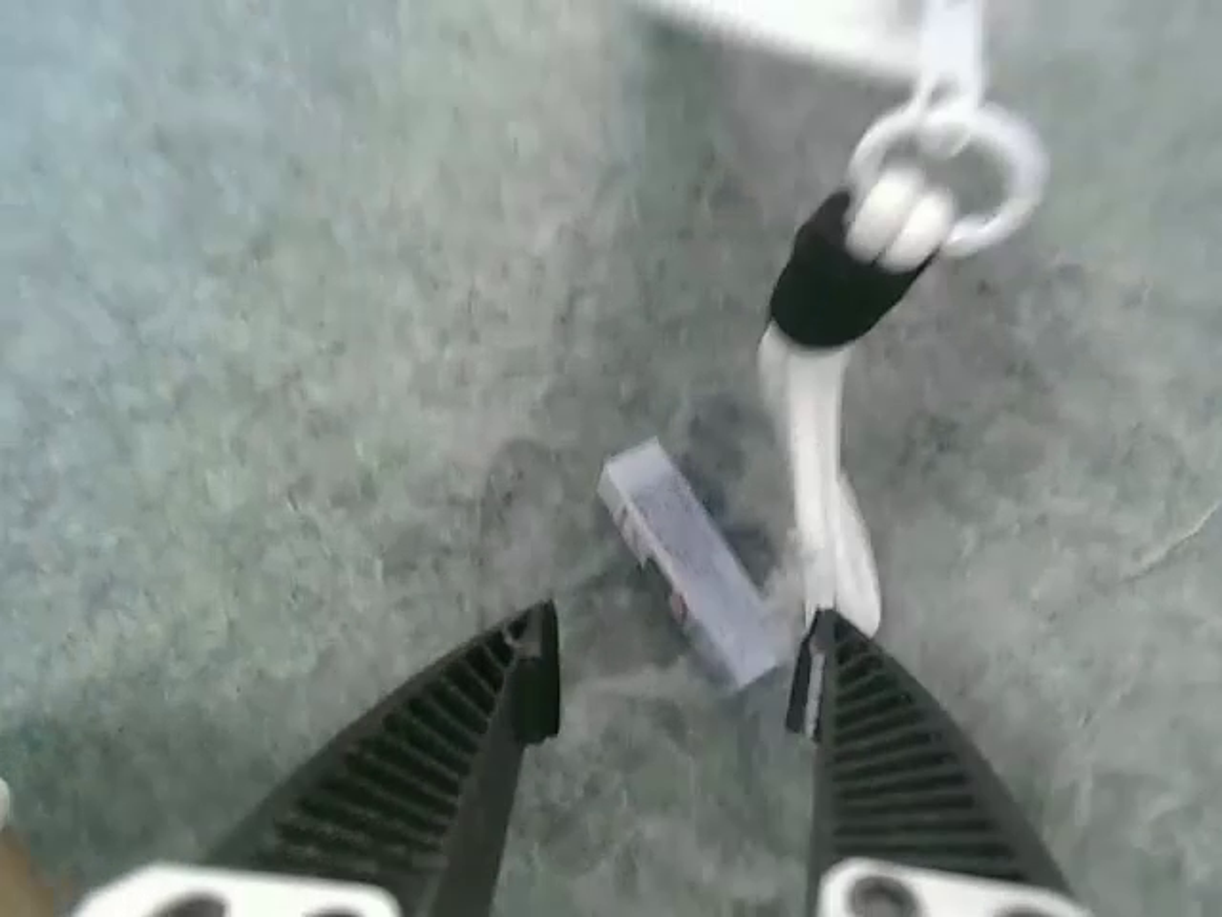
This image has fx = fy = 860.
Operator: Compute the depth of the small grey block in camera coordinates.
A: 6.3 centimeters
B: 11.0 centimeters
C: 19.2 centimeters
D: 3.6 centimeters
Robot: C
Operator: How wide is the small grey block from the gripper's point of view?
Robot: 1.6 centimeters
Operator: I'm curious how long the small grey block is.
A: 5.9 centimeters
B: 3.9 centimeters
Robot: A
